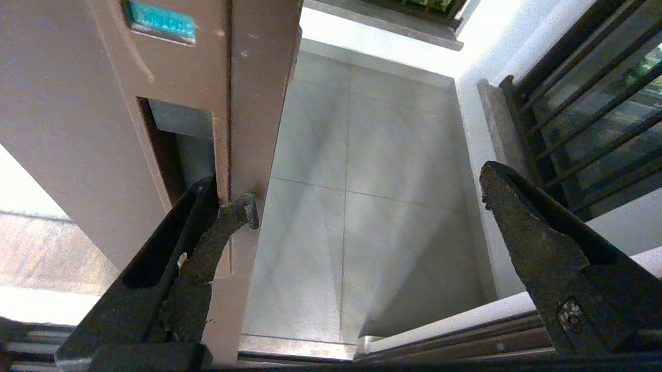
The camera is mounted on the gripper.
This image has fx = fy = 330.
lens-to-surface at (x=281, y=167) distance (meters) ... 1.29
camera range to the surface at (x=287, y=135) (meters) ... 1.36
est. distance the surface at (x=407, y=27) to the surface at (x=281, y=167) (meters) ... 0.86
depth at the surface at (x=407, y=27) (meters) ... 1.50
